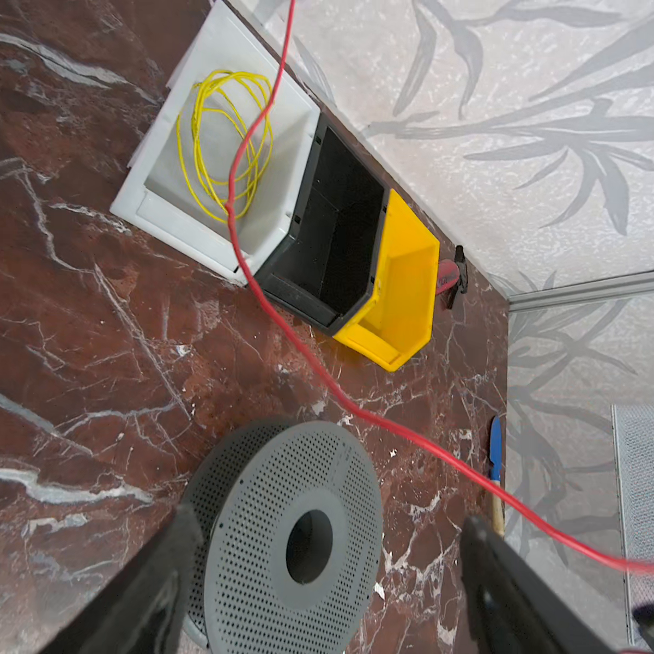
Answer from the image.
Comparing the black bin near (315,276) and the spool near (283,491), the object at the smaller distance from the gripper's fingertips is the spool.
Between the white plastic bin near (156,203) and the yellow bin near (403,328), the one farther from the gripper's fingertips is the yellow bin.
